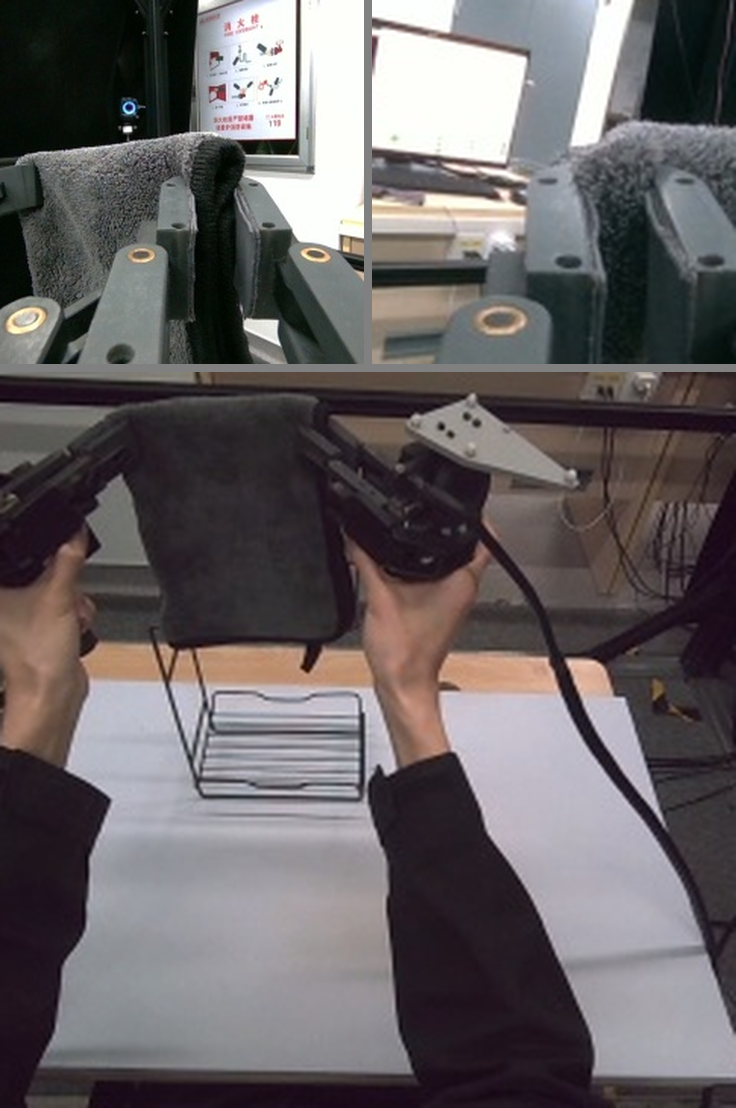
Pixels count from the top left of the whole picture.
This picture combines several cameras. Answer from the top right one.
Measured from the camera, the point at column 454, row 102 is 6.1 feet away.
As for the point at column 624, row 34 and the point at column 507, row 85, the farther away is the point at column 624, row 34.
From the viewpoint of this photo, the point at column 698, row 57 is 4.9 feet away.
